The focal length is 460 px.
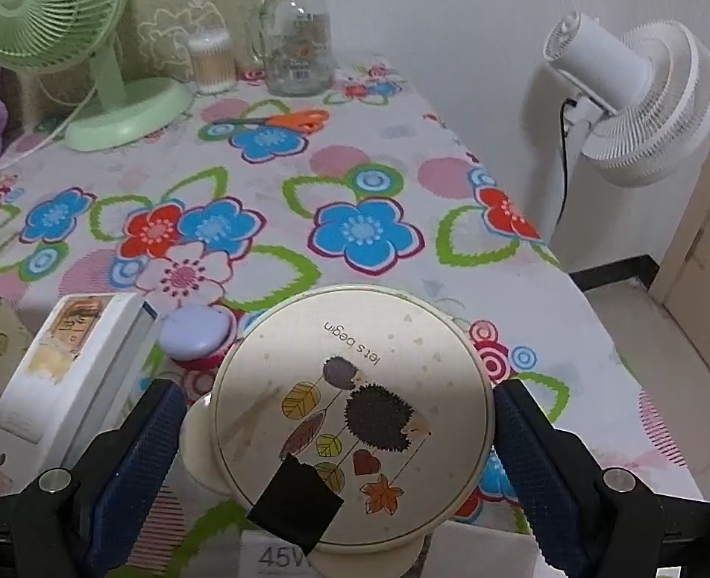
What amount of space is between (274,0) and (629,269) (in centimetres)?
125.2

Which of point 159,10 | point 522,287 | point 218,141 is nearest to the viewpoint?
point 522,287

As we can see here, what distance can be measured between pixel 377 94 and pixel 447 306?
0.328 m

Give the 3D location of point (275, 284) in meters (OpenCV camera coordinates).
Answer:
(-0.051, -0.002, 0.295)

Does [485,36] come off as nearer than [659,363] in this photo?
Yes

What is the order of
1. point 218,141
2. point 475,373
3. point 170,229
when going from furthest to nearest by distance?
point 218,141, point 170,229, point 475,373

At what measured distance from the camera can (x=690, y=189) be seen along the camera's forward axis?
98.9 centimetres

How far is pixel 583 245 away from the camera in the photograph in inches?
42.58

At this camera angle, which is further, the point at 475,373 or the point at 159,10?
the point at 159,10

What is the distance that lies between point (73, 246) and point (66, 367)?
0.859 ft

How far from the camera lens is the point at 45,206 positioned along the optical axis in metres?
0.373

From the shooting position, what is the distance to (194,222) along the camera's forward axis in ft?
1.133

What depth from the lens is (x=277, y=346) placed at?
0.404 feet

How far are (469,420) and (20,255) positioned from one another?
39.3cm

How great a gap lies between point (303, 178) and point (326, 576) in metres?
0.331

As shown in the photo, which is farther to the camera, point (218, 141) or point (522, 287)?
point (218, 141)

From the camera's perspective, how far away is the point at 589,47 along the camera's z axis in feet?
1.659

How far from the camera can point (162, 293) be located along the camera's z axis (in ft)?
0.957

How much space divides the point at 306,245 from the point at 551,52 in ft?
1.675

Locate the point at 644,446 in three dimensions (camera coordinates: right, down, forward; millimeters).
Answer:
(157, 87, 203)

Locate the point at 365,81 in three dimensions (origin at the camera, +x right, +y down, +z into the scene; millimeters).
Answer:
(14, -257, 531)

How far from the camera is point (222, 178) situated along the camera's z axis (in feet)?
1.269

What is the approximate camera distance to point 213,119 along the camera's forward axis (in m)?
0.474
